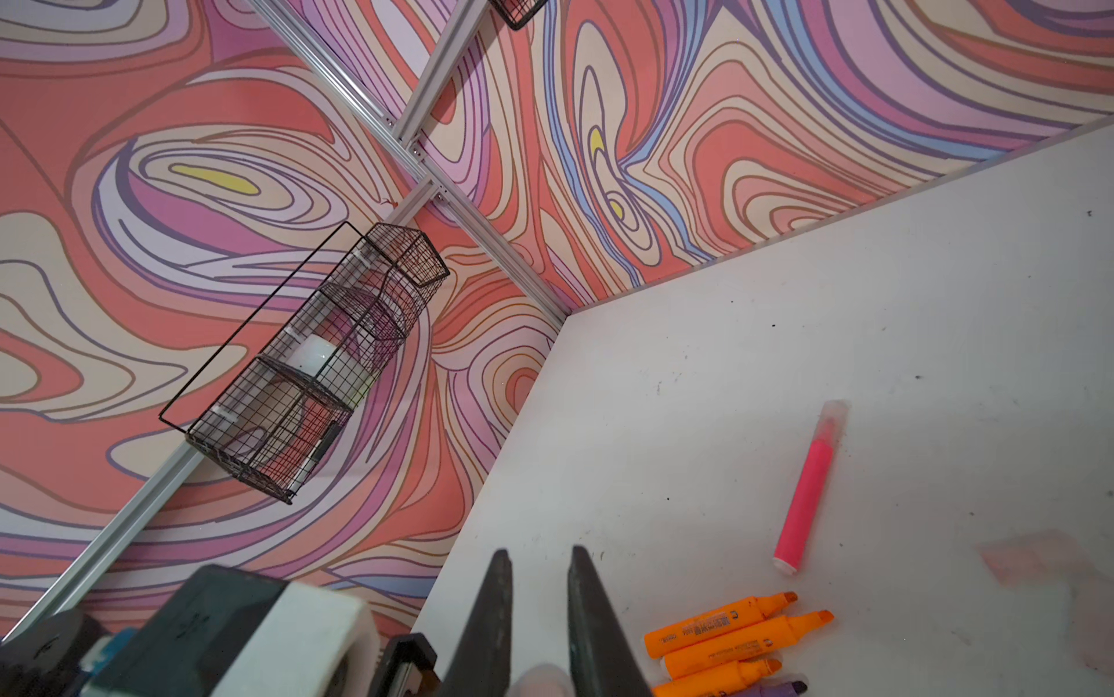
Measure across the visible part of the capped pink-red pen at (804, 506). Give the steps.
Physical size: about 13.7 cm
Opposite edges: (784, 570), (838, 400)
Size in pixels = sqrt((838 - 784)^2 + (570 - 400)^2) = 178 px
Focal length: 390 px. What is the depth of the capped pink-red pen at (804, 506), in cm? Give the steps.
Distance from the camera = focal length * physical size / size in pixels = 390 * 13.7 / 178 = 30.0 cm
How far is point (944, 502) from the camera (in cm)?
24.6
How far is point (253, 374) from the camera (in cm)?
53.8
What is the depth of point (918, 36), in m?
0.355
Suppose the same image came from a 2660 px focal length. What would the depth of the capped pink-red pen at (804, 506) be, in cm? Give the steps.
Distance from the camera = focal length * physical size / size in pixels = 2660 * 13.7 / 178 = 204.7 cm
